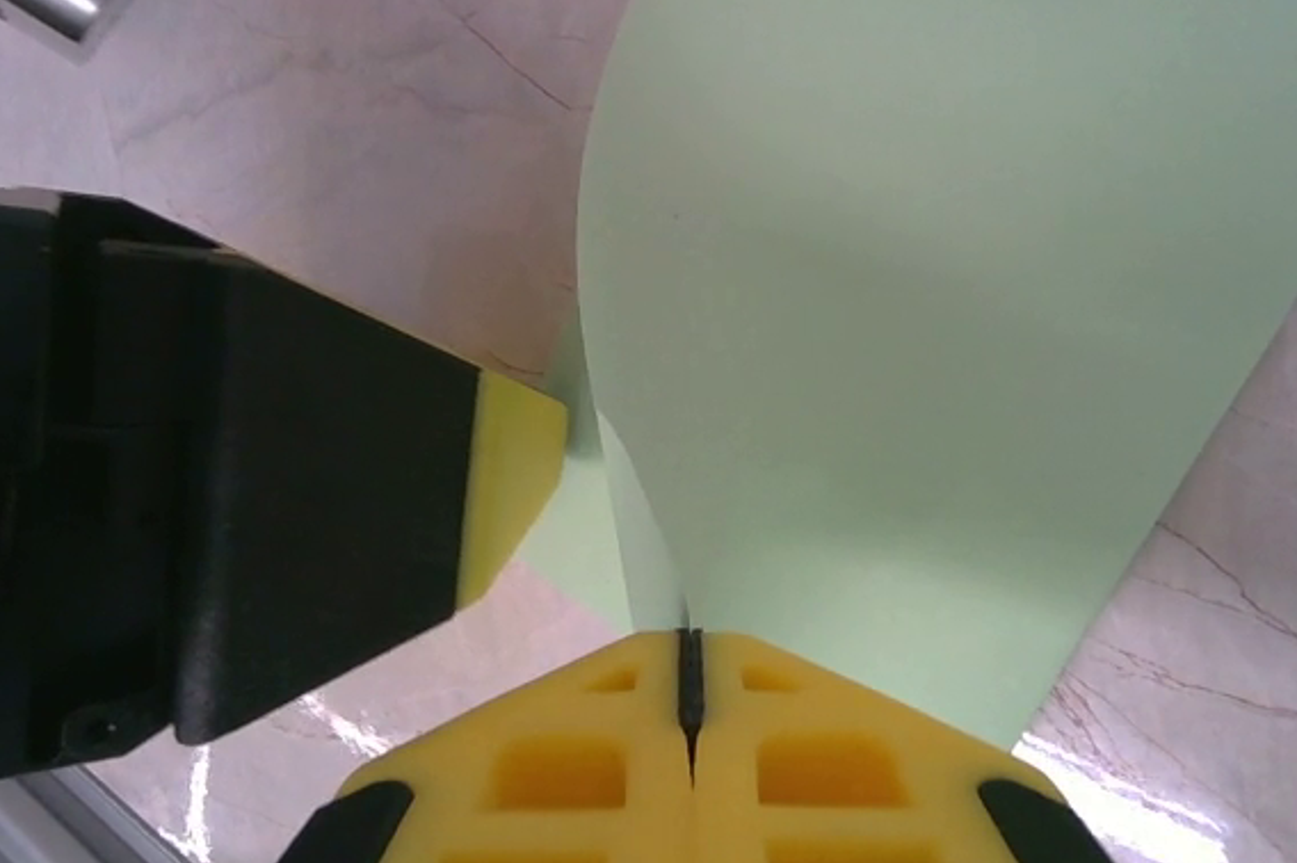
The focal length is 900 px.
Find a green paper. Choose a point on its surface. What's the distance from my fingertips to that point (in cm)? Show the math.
Where the fingertips would meet: pixel (693, 683), depth: about 9.3 cm
Green paper: pixel (1001, 103), depth: about 12.7 cm
Forward = object depth - fingertip depth = 12.7 - 9.3 = 3.4 cm
Right of the fingertips: about 4.4 cm
Down from the fingertips: about -6.9 cm
Straight-line distance = sqrt(forward^2 + right^2 + down^2) = sqrt(3.4^2 + 4.4^2 + (-6.9)^2) = 8.9 cm
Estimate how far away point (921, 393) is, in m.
0.134
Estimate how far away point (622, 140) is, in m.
0.157
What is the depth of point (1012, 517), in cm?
13.0
